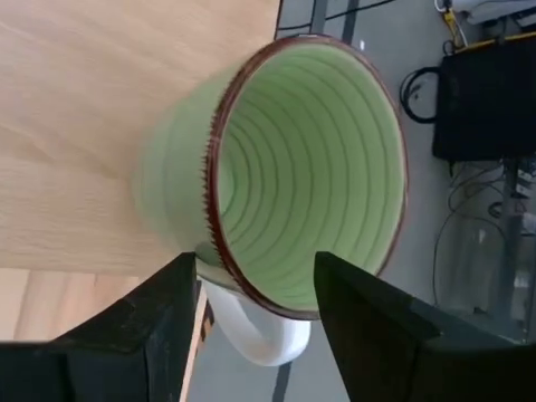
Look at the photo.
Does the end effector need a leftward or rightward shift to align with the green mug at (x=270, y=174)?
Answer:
right
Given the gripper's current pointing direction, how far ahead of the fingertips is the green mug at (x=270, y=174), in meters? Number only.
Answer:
0.073
